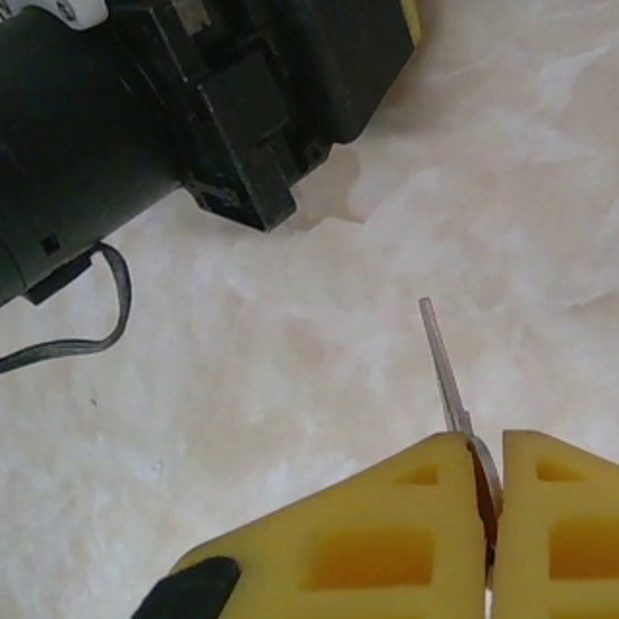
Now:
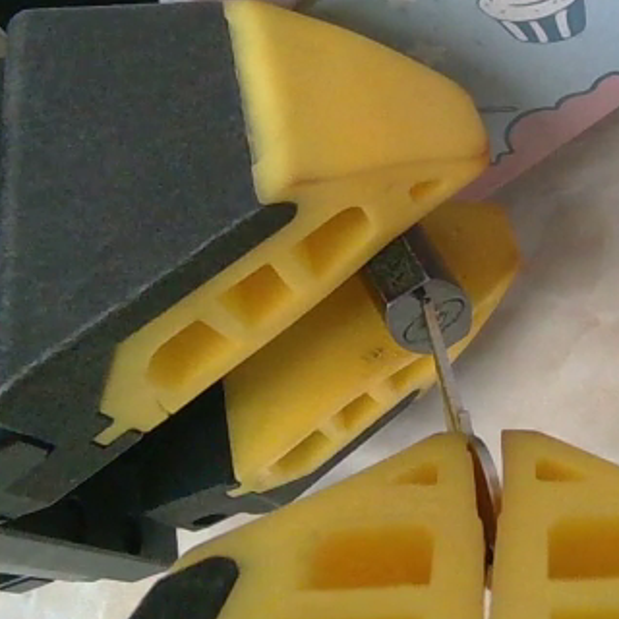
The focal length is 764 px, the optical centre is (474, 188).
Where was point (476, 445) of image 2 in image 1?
on the gripper
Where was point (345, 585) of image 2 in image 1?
on the gripper
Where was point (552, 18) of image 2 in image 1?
moved
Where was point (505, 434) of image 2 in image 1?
on the gripper
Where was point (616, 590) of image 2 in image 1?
on the gripper
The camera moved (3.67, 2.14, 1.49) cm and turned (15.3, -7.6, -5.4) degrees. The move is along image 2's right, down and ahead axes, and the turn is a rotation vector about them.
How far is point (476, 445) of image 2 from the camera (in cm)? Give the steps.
Match in image 1: it moves with the camera, so can't triangulate
Depth by eye: about 8.6 cm
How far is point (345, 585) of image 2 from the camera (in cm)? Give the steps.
Match in image 1: it moves with the camera, so can't triangulate
Depth by eye: about 7.2 cm
